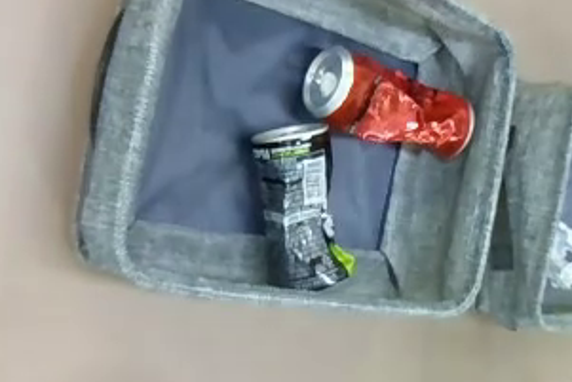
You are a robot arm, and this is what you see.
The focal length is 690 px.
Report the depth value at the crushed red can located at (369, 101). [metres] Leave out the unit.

0.459

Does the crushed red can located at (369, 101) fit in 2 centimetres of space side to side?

no

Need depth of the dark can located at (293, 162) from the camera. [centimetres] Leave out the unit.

44.5

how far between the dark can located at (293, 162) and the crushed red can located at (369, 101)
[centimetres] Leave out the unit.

6.8

